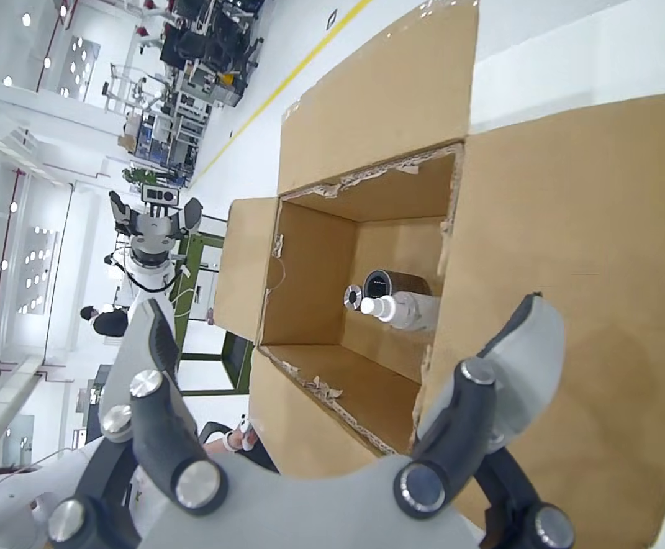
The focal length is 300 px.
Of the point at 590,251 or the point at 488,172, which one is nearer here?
the point at 590,251

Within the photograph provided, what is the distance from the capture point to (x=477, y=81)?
1.233 feet

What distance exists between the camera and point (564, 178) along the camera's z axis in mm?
144

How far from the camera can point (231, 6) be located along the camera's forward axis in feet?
11.661

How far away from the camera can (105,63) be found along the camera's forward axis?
509.7cm

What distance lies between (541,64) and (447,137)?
22.6 centimetres

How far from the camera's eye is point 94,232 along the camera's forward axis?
562.9cm

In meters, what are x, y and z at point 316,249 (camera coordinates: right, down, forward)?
(-0.028, -0.041, 0.482)

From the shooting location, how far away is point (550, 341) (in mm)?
79

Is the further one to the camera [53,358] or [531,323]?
[53,358]

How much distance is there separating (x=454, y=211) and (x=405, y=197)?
0.144 meters

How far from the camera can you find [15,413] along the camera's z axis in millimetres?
4438

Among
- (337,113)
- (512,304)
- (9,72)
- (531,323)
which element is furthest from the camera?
(9,72)

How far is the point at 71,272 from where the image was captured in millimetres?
5497

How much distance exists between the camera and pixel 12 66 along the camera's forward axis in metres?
4.206

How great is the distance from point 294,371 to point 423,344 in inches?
6.61

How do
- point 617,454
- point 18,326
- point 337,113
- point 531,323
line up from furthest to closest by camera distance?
point 18,326, point 337,113, point 617,454, point 531,323

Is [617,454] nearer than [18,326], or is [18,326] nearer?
[617,454]

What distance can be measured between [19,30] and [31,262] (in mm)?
4007

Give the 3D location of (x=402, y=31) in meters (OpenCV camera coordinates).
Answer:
(0.058, -0.203, 0.242)

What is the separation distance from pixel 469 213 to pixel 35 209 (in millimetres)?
7885

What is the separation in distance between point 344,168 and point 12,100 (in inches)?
269.66

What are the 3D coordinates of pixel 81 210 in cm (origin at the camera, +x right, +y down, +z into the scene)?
(-502.0, -127.5, 554.9)
